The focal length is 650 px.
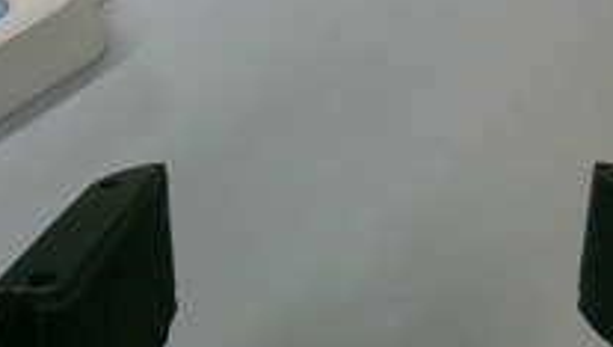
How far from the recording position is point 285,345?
0.564 ft

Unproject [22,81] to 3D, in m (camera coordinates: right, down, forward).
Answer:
(-0.092, -0.030, 0.212)

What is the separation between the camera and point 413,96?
0.674ft

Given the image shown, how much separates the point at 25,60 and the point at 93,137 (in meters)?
0.03

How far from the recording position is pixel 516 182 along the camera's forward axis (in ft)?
0.61

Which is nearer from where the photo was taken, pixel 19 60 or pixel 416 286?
pixel 416 286

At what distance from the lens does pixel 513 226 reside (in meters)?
0.18

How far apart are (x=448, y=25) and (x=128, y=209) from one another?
0.16 metres

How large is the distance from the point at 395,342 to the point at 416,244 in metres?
0.03

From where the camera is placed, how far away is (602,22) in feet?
0.69

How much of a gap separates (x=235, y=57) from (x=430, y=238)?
9.3 centimetres

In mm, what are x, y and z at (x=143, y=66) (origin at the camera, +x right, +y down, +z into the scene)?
(-56, -37, 225)

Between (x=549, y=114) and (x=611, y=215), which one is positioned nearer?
(x=611, y=215)

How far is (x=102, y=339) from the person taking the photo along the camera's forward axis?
0.246 feet

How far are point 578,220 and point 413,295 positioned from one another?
0.05 meters

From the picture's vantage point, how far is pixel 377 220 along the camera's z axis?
18.6cm

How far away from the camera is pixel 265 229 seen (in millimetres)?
189

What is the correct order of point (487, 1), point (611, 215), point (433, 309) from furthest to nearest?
point (487, 1)
point (433, 309)
point (611, 215)

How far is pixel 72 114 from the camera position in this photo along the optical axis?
0.716 ft

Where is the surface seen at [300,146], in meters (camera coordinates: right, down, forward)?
(-0.002, -0.008, 0.201)

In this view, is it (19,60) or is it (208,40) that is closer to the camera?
(19,60)

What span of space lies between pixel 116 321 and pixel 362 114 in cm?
13.7

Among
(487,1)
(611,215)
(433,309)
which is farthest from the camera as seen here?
(487,1)
